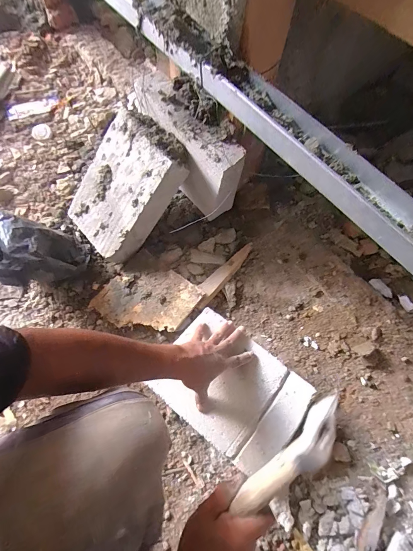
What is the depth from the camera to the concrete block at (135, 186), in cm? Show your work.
Edge pixels: (163, 128), (90, 243)
Real span parallel to the image plane ≈ 32.7 cm
Apparent span = √((163 - 90)² + (243 - 128)²) = 136 px
Focal length ≈ 300 px
Depth = focal length × real span / apparent span = 300 × 32.7 / 136 = 72.1 cm
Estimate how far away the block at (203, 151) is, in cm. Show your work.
Edge pixels: (134, 82), (236, 194)
Real span parallel to the image plane ≈ 36.2 cm
Apparent span = √((236 - 134)² + (194 - 82)²) = 151 px
Depth = focal length × real span / apparent span = 300 × 36.2 / 151 = 71.9 cm
